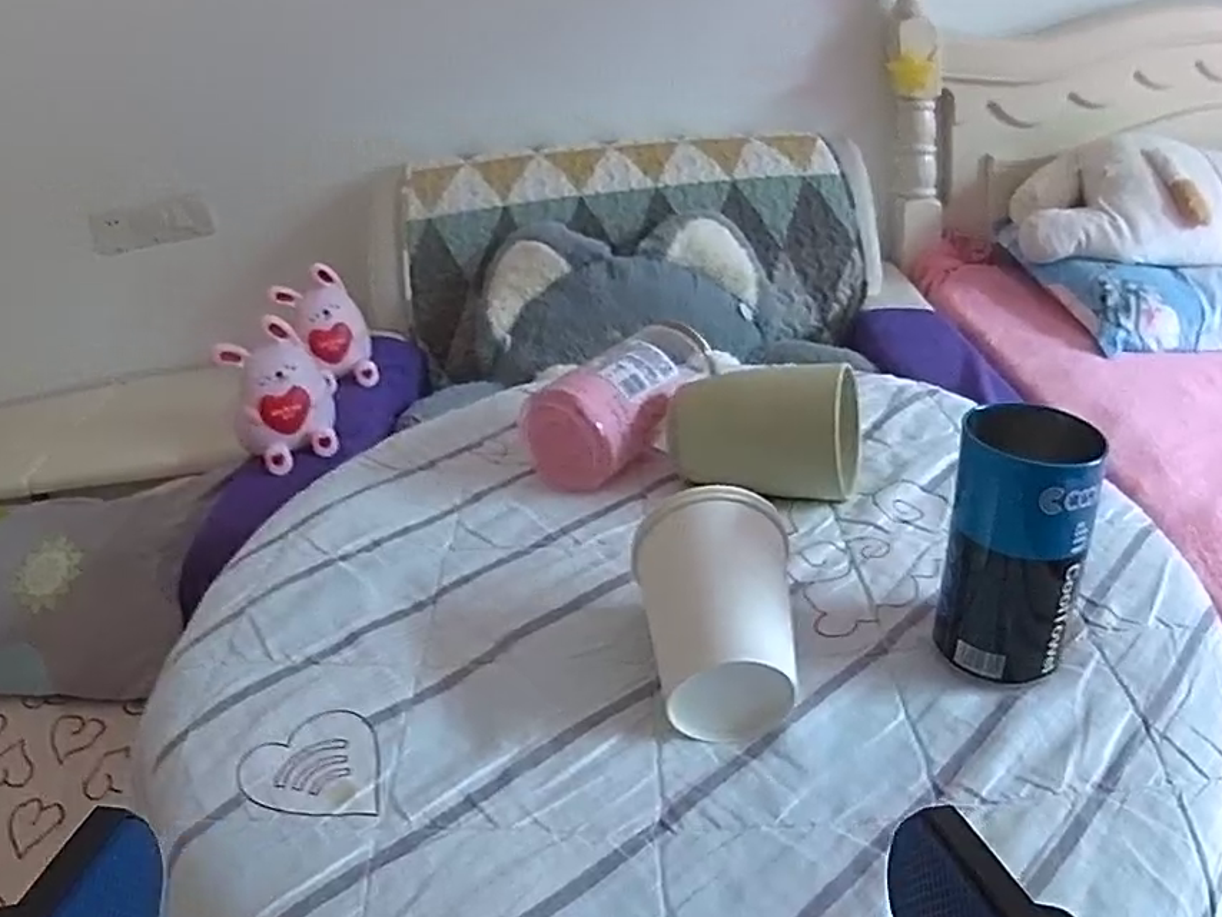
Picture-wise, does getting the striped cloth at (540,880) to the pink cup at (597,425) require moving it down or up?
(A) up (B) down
A

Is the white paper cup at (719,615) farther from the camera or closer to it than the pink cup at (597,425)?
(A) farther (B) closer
B

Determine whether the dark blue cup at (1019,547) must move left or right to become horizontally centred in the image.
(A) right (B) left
B

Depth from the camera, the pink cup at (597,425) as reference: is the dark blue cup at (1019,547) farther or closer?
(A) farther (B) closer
B

